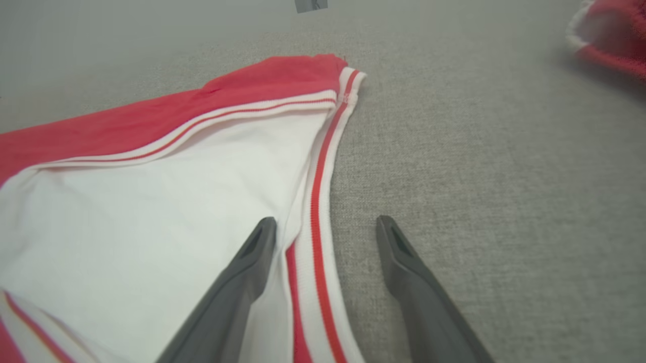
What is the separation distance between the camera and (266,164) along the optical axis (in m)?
0.118

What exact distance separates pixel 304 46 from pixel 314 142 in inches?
4.56

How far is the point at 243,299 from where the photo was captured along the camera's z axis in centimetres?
7.3

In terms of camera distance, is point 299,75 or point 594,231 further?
point 299,75

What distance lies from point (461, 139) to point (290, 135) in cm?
8.1

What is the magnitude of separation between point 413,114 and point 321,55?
0.065 meters

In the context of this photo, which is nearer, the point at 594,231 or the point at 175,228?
the point at 594,231

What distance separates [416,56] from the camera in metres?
0.161

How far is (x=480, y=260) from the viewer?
87mm

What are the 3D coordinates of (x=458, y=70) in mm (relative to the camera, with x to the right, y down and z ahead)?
(80, -77, 144)

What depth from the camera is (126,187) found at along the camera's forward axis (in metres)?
0.126

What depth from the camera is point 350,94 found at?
0.139m

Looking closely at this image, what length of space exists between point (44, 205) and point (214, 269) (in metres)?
0.116

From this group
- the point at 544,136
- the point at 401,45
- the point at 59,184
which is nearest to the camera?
the point at 544,136

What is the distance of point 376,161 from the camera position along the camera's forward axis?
0.118m

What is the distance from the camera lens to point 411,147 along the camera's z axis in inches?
4.65

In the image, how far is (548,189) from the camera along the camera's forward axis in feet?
0.313

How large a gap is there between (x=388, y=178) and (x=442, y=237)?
0.111ft

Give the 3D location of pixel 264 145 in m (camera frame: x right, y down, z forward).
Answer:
(-0.029, -0.027, 0.123)

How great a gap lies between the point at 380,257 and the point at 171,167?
0.112m

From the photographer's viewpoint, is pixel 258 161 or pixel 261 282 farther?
pixel 258 161

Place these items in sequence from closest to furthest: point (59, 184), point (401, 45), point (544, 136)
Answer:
point (544, 136) → point (59, 184) → point (401, 45)

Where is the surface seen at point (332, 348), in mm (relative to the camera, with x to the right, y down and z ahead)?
(3, 47, 79)
